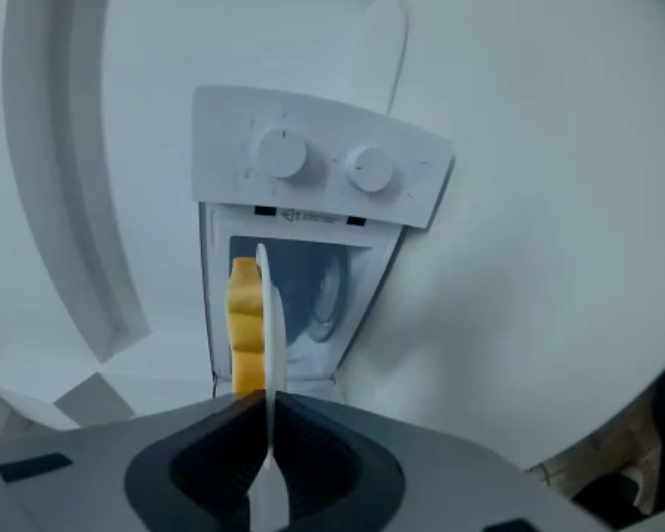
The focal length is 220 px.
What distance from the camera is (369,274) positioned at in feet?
1.041

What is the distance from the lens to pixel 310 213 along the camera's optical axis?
234 millimetres

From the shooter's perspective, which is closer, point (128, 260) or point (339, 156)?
point (339, 156)

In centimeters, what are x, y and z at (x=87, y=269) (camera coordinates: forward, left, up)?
(43.7, 74.3, 0.0)

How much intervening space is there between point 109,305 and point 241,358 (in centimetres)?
84.4

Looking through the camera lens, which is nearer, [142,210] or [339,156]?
[339,156]

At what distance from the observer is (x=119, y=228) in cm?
43.6

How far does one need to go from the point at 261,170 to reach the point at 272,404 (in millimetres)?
162

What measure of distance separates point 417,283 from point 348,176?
0.163 metres

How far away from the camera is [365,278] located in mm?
321

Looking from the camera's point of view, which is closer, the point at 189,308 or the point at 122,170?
the point at 122,170

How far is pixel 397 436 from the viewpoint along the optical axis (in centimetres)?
6.6

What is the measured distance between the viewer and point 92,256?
0.436m

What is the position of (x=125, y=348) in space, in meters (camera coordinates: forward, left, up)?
(0.552, 0.719, -0.294)

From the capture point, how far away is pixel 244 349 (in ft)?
0.340

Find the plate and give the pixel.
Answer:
(275,330)

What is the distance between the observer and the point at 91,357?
17.30 inches

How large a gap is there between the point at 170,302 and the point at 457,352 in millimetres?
769
